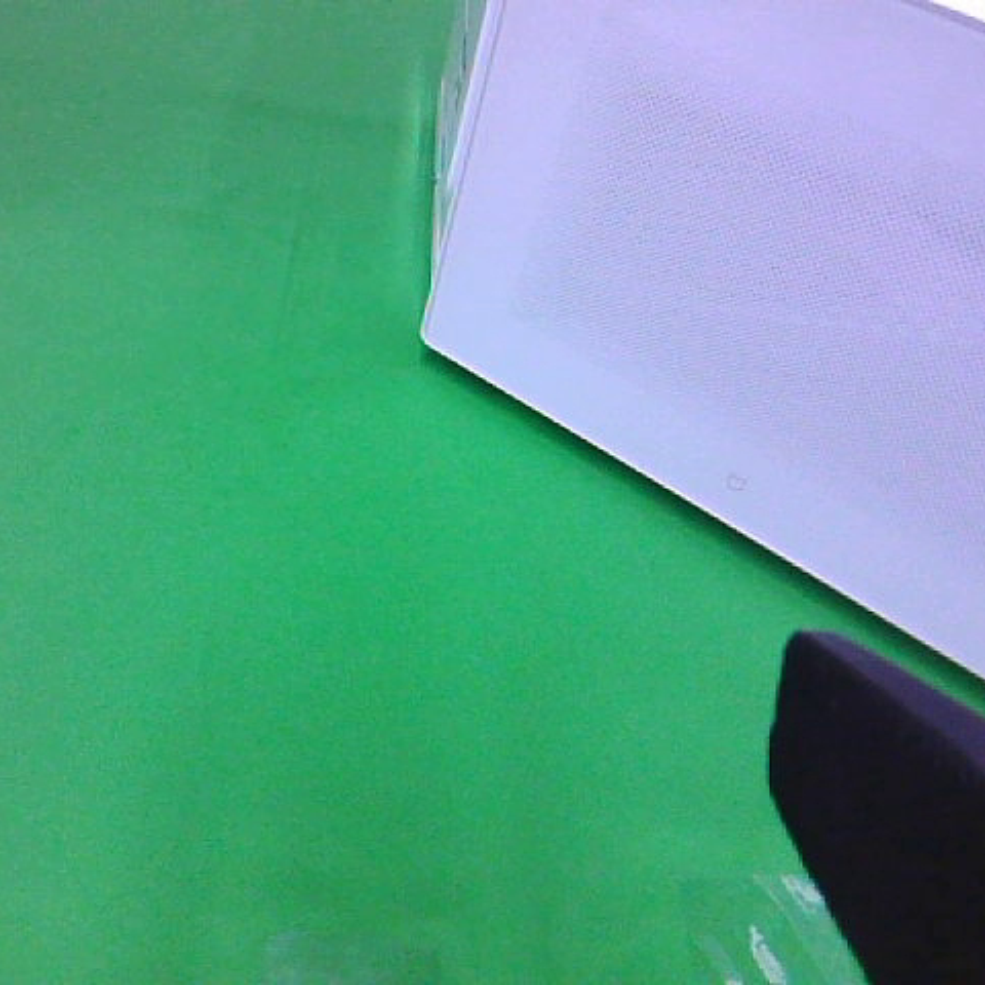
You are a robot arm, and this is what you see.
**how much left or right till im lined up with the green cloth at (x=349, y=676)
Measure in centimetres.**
left by 0.5 centimetres

